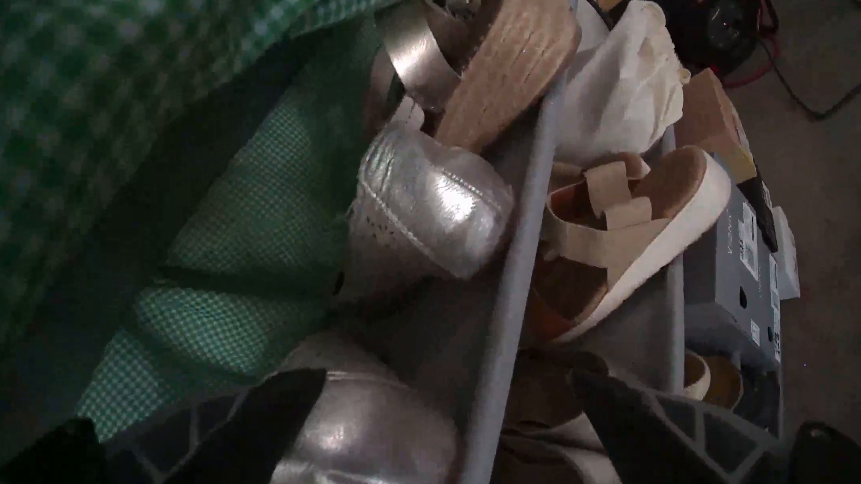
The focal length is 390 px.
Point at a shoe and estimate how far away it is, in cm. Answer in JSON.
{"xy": [613, 228], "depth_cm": 28.8}
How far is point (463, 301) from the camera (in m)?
0.208
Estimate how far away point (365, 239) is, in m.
0.190
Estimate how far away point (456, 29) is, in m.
0.256
